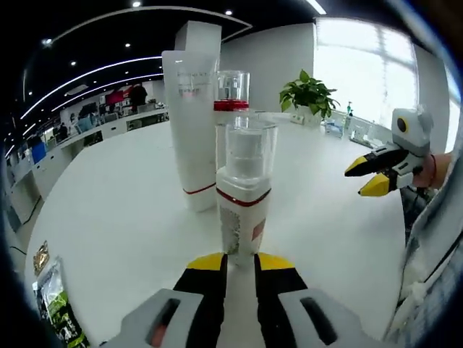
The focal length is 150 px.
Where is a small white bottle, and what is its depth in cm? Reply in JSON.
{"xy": [243, 180], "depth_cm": 7.9}
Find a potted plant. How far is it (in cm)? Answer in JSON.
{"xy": [307, 93], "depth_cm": 76.8}
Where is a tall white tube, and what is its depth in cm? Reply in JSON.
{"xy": [189, 70], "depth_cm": 10.9}
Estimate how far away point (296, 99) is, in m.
0.842
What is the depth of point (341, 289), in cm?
9.3
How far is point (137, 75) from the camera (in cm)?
333.2
